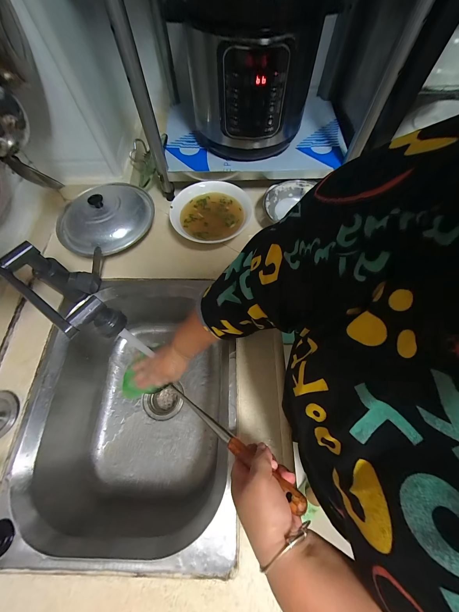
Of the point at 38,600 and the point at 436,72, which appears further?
the point at 436,72

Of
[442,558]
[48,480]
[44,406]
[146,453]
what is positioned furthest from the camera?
[146,453]

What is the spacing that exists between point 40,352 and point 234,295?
444 millimetres

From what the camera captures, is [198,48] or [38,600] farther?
[198,48]

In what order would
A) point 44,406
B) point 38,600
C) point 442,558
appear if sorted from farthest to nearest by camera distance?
point 44,406, point 38,600, point 442,558

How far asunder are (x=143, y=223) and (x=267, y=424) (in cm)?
50.5

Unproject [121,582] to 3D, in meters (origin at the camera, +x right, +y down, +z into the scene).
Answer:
(-0.158, 0.402, 0.336)

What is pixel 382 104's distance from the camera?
46.1 centimetres

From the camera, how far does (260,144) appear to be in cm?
54.1

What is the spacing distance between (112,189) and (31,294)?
36.6 centimetres

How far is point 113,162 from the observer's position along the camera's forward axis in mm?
609

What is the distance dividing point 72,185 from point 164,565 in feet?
2.809

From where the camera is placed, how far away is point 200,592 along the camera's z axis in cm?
32.9

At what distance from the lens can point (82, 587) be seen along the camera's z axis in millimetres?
335

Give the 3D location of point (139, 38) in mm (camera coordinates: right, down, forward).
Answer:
(-249, -737, 636)

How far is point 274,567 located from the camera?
0.215m

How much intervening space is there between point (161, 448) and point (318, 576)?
0.464 m

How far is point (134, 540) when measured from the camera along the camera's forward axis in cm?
37.2

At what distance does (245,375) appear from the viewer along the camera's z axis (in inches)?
17.86

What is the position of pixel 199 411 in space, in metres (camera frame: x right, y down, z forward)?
(-0.054, 0.191, 0.416)

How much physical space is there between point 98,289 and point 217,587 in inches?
22.78

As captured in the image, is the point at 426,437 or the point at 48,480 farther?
the point at 48,480

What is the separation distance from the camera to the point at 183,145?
0.633 meters
